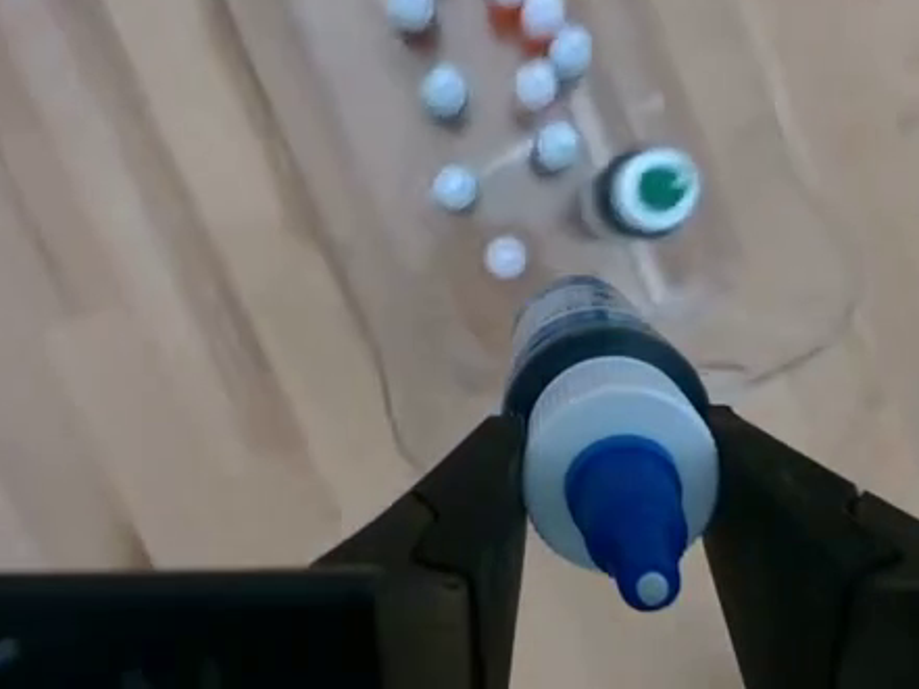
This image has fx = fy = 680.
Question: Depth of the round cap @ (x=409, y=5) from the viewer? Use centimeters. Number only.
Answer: 32.0

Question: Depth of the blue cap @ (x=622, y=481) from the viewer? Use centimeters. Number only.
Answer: 8.6

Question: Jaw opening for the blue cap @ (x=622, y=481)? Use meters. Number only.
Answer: 0.013

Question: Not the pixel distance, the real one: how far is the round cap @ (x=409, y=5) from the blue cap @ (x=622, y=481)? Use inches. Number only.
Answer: 11.8

